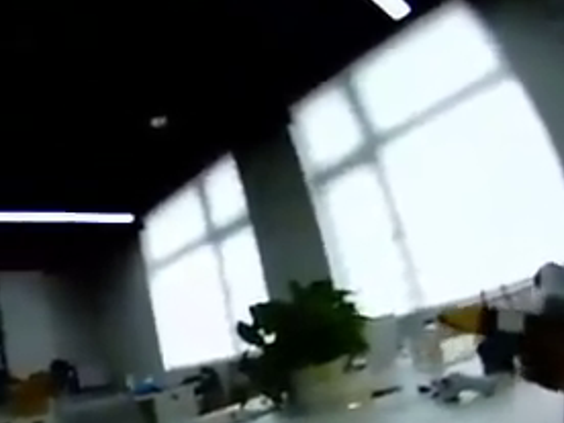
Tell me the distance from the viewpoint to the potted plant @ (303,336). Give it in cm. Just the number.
116

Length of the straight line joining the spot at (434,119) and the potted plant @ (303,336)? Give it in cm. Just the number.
205

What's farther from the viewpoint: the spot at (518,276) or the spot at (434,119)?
spot at (434,119)

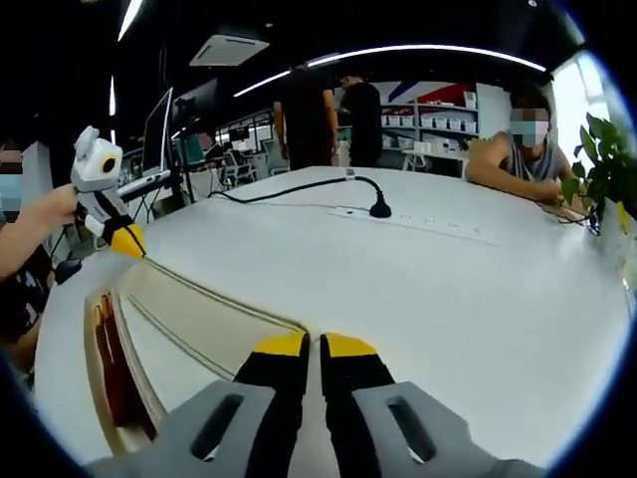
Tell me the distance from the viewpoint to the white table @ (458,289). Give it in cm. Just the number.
16

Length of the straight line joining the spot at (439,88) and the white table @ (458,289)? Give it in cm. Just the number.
503

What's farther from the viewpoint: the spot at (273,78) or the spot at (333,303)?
spot at (273,78)

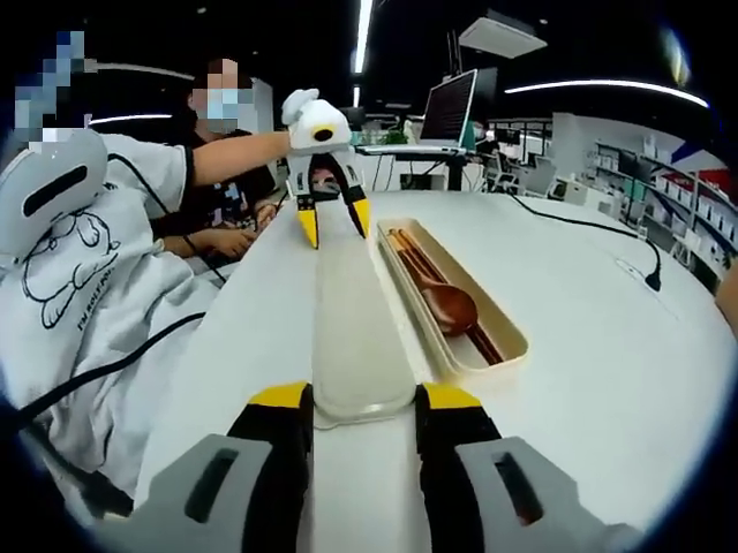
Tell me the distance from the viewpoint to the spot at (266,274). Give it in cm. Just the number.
24

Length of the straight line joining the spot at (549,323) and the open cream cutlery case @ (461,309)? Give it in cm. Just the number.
9

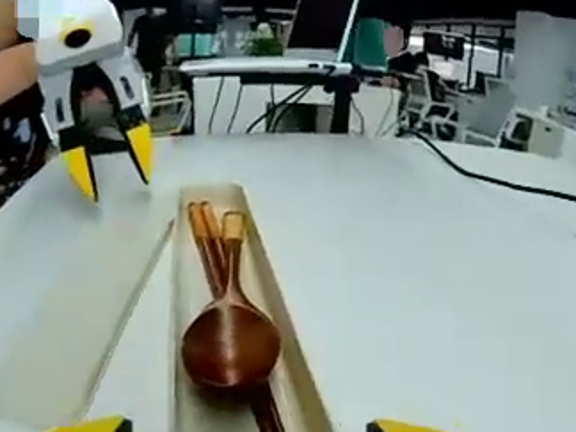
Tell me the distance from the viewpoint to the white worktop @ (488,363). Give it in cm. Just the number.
16

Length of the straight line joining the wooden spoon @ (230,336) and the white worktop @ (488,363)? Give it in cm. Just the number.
13

